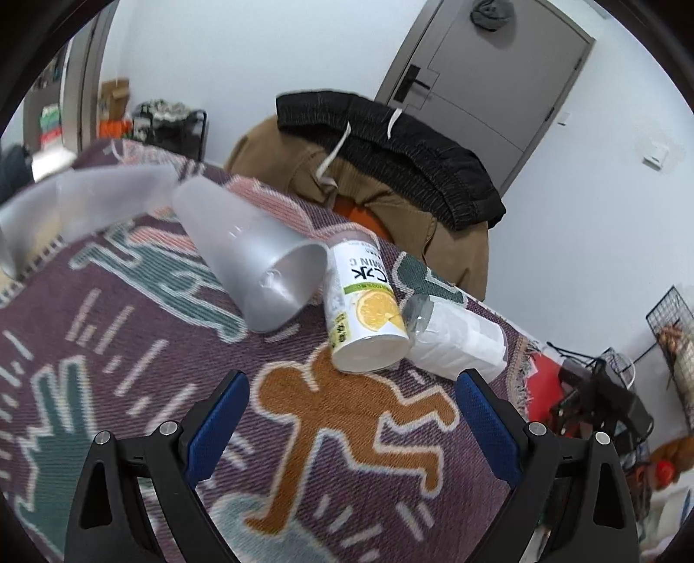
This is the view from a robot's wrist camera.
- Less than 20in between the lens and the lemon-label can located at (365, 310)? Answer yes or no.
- Yes.
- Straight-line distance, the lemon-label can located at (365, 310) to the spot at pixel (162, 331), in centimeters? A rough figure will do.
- 16cm.
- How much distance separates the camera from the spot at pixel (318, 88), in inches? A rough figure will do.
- 44in.
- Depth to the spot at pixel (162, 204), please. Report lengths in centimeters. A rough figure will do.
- 25cm.
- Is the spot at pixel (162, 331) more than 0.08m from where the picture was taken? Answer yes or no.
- Yes.
